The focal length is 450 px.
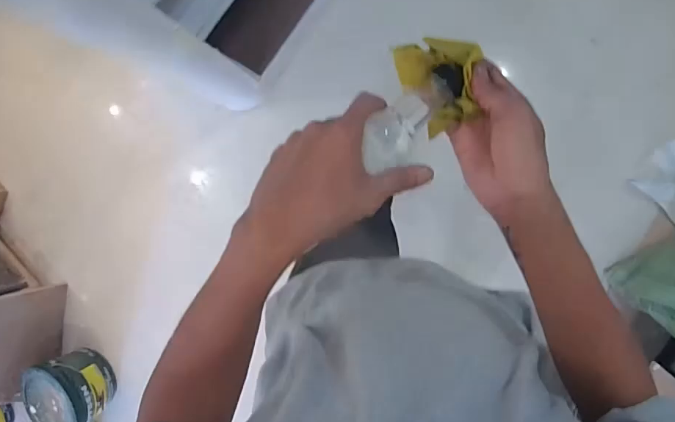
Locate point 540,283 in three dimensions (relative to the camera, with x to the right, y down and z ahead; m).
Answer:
(0.176, 0.061, 0.361)

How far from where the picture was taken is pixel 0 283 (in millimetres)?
1429

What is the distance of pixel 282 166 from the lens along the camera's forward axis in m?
0.348

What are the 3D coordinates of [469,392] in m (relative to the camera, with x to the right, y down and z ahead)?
(0.094, 0.131, 0.298)

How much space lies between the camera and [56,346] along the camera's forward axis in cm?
157.8

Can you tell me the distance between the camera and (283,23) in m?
1.262

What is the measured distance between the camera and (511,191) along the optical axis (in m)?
0.351

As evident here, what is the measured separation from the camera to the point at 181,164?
4.719ft

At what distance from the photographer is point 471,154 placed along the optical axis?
389mm

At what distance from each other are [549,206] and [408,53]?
0.182m

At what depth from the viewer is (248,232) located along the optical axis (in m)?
0.332

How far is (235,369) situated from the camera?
1.167 feet

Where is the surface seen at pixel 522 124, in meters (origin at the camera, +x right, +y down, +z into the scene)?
(0.153, -0.076, 0.351)
